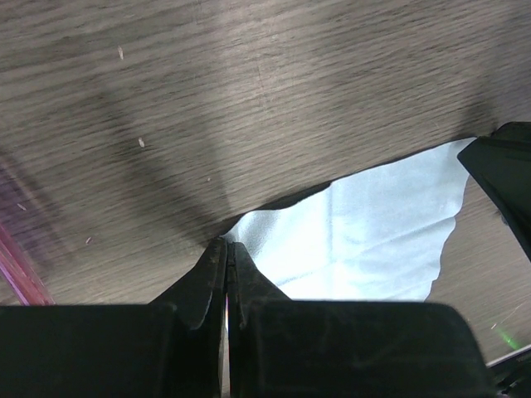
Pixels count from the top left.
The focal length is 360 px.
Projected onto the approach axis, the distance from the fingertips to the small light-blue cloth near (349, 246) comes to 1.5 cm.
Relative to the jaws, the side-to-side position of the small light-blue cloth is 6.2 cm right.
